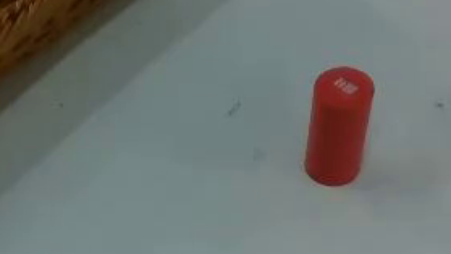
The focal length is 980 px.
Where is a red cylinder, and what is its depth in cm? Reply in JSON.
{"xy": [343, 93], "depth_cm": 48.0}
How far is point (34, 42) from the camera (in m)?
0.588
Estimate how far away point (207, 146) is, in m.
0.547
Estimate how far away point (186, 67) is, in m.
0.592
